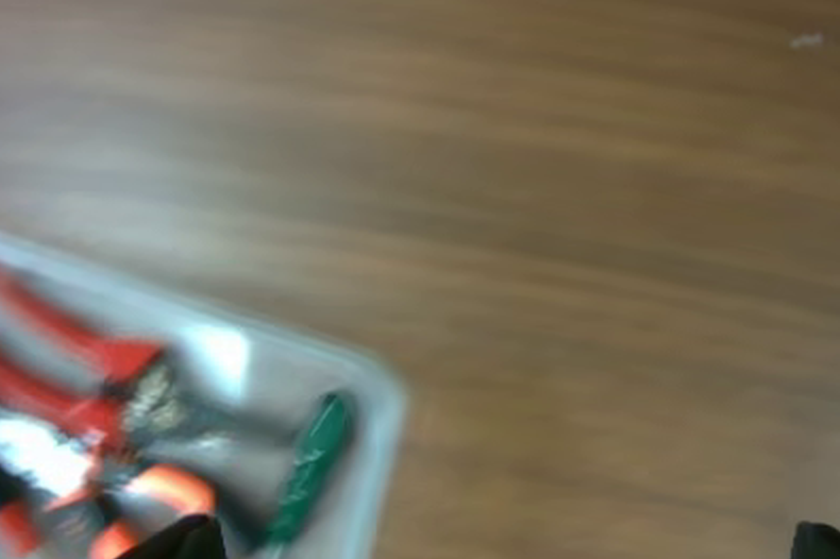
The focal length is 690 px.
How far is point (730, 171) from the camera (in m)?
0.328
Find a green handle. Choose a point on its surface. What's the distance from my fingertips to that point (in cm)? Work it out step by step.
Where the fingertips would meet: at (504, 552), depth ≈ 9.5 cm
Green handle: at (322, 447), depth ≈ 31.5 cm
Ahead = object depth − fingertip depth = 31.5 − 9.5 = 22.0 cm
Right of the fingertips ≈ -8.4 cm
Down from the fingertips ≈ 3.3 cm
Straight-line distance = √(ahead² + right² + down²) = √(22.0² + (-8.4)² + 3.3²) = 23.8 cm
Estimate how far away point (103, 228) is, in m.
0.333
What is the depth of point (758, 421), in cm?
31.6
